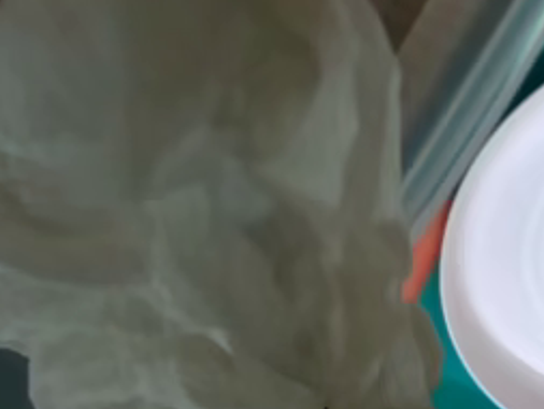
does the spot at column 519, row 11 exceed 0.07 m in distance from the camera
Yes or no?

yes

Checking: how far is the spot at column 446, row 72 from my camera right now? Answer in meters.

0.260

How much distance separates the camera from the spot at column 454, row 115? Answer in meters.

0.176

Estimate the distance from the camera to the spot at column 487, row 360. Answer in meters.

0.288

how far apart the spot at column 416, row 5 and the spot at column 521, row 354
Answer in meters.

0.157

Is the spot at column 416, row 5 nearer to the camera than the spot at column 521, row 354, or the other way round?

spot at column 416, row 5

